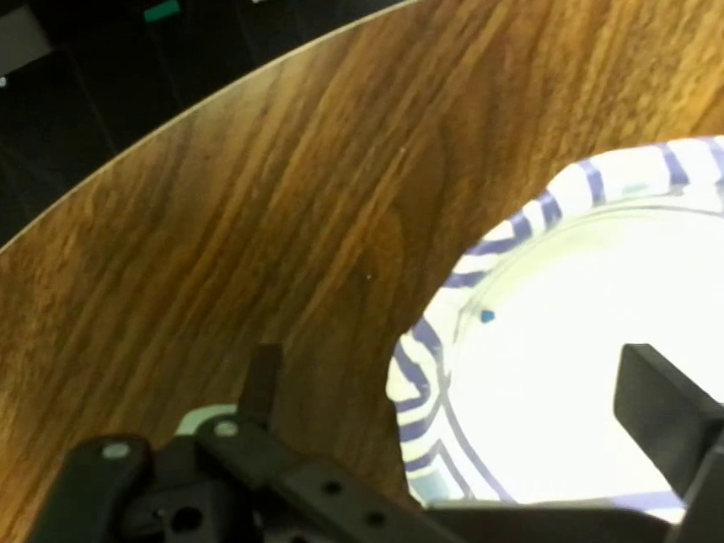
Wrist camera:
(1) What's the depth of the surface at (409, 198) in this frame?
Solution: 18.5 cm
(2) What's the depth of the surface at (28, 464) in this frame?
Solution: 18.0 cm
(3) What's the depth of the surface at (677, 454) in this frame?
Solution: 13.4 cm
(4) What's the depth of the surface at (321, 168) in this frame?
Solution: 17.7 cm
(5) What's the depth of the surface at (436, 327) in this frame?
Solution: 19.6 cm
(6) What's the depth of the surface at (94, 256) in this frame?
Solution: 16.9 cm
